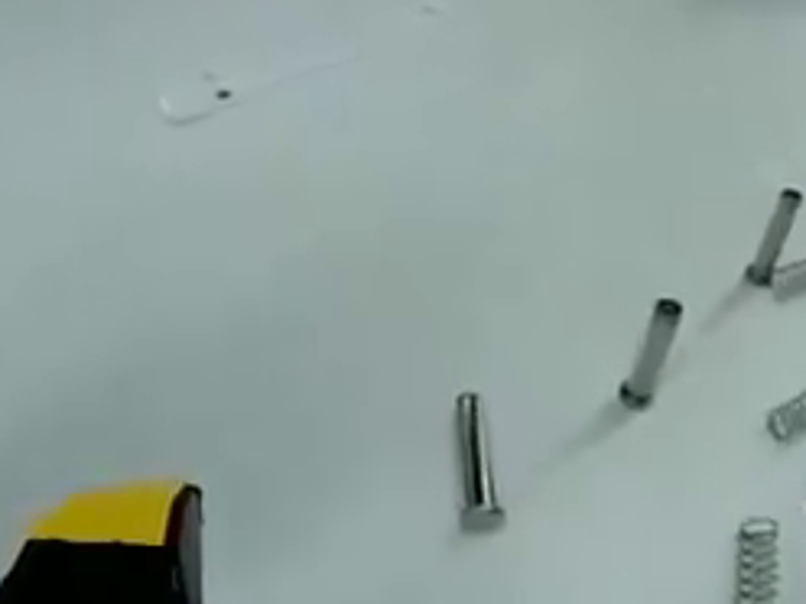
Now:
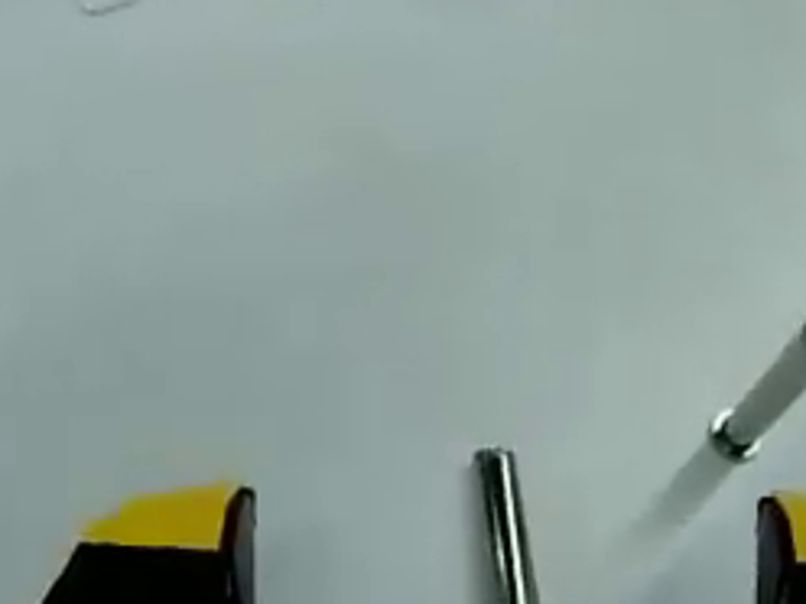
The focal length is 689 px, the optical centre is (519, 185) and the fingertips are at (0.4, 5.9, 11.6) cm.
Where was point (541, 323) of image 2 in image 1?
[508, 326]
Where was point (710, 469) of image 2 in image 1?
[620, 413]
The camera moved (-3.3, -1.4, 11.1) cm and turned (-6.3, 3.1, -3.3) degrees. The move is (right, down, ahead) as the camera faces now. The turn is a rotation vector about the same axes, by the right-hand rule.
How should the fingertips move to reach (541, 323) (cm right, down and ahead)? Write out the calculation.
Match in image 1: (508, 326)
Lens distortion: small
With the camera's turn undone = (508, 326) rotated by (6.3, -3.1, 3.3) degrees = (465, 247)
Parallax in x = 465 - 541 = -76 px
Pixels from centre = 465 - 519 = -54 px
Depth = (focal length × move right - pixels from centre × move ahead) / parallax = (689 × (-3.3) - (-54) × 11.1) / (-76) = (-2273.7 - (-599.4)) / (-76) = -1674.3 / (-76) = 22.0 cm
Right of the camera = (x - centre x) × depth / focal length = (541 - 519) × 22.0 / 689 = 0.7 cm
Down from the camera = (y - centre y) × depth / focal length = (323 - 185) × 22.0 / 689 = 4.4 cm
Offset = (right, down, depth) - fingertips = (0.7, 4.4, 22.0) - (0.4, 5.9, 11.6) = (0.3, -1.5, 10.4) cm
If I closed now, would that point be between the fingertips? no
